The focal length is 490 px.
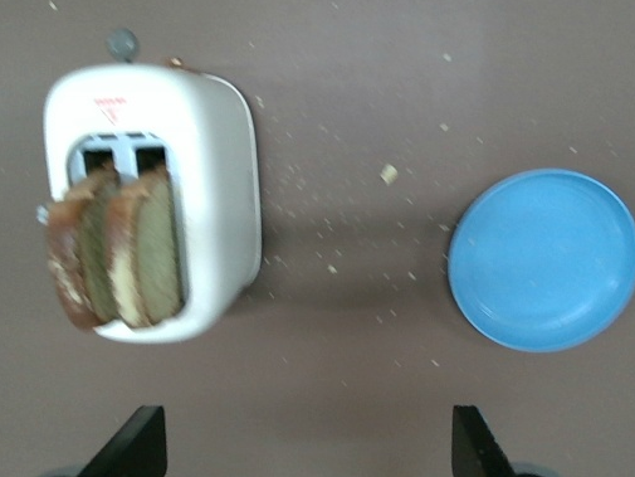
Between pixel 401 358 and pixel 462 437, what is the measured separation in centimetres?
44.3

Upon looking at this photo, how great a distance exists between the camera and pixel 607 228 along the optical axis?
0.503 m

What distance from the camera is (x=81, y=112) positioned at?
14.55 inches

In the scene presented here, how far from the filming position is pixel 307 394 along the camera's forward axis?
1.931 ft

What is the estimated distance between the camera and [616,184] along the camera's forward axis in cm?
50.2

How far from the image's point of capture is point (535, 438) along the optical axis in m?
0.574

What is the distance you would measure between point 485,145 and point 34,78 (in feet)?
1.604

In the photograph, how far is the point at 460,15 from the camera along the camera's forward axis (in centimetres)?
47.9

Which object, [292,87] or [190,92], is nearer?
[190,92]

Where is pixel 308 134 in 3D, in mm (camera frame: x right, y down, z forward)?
(-9, -111, 520)

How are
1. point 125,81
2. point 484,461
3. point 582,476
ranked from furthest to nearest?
point 582,476, point 125,81, point 484,461

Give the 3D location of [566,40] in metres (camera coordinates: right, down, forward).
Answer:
(0.252, -0.200, 0.475)

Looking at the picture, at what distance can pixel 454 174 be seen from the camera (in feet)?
1.689

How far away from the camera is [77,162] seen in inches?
15.16

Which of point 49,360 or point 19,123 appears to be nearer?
point 19,123

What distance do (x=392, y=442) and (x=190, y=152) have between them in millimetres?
426

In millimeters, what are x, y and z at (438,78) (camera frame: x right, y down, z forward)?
(125, -165, 495)

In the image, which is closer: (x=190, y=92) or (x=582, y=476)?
(x=190, y=92)

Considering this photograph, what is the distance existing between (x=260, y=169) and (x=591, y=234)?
1.196 ft

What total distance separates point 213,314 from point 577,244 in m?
0.387

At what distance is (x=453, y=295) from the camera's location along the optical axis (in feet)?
1.784

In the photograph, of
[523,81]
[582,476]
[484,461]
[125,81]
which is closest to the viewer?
[484,461]

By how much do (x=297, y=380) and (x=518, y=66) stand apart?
1.401 ft
